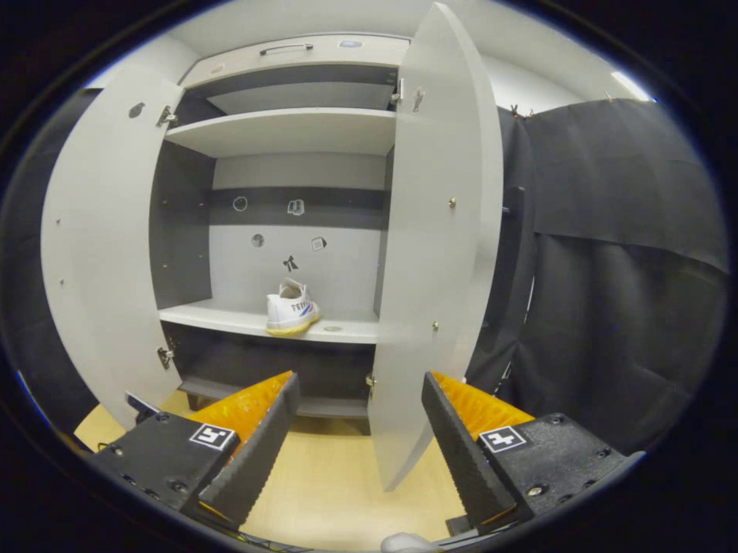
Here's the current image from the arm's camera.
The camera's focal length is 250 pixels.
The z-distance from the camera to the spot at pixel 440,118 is 15.9 cm.
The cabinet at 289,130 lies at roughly 39.6 cm from the camera.
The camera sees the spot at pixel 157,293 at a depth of 35.6 cm.
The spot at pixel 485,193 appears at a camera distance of 11.5 cm.
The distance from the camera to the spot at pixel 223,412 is 8.3 cm.
